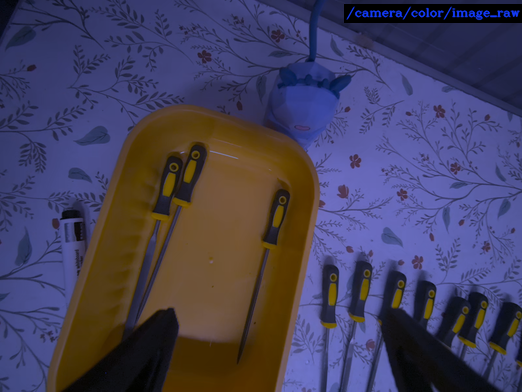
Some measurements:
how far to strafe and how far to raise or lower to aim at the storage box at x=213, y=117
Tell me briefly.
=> 5.2cm left and 6.0cm up to line up with the storage box at x=213, y=117.
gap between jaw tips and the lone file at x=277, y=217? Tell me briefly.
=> It's 14.1cm.
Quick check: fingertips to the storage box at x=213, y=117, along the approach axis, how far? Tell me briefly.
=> The storage box at x=213, y=117: 13.1cm.
